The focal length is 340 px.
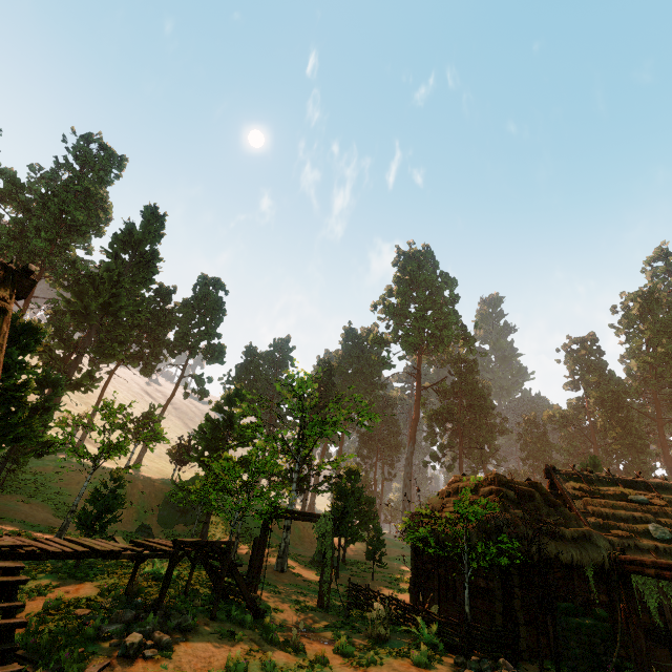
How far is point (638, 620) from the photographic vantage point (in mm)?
8961

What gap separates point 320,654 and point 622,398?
59775 mm

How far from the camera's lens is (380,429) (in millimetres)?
64000

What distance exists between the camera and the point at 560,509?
16188mm

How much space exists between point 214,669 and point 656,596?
1904 centimetres

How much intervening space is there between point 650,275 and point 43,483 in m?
96.7

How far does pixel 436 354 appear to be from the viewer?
182 ft

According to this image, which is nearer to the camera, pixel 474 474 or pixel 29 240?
pixel 29 240

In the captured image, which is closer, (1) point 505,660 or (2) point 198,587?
(1) point 505,660

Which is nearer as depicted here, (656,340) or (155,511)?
(155,511)

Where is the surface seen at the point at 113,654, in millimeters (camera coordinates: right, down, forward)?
(-4647, 6669, 7031)

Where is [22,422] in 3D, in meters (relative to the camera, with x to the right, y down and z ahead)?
(-13.72, 3.79, 14.70)

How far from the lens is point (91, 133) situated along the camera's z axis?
154 ft

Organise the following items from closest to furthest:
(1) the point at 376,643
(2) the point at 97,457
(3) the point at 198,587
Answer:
(1) the point at 376,643 < (3) the point at 198,587 < (2) the point at 97,457

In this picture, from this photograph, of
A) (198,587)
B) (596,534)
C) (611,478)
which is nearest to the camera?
(198,587)

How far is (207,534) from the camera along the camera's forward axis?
29625 mm

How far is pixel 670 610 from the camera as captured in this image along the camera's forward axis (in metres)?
14.7

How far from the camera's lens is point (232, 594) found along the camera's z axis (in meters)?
12.2

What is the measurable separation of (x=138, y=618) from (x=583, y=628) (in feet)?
39.9

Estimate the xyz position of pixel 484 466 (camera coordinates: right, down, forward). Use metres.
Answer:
(24.27, 21.35, 54.88)

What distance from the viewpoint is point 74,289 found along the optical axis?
120 ft

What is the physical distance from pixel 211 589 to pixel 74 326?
40.0m

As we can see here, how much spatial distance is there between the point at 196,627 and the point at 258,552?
4.90 metres
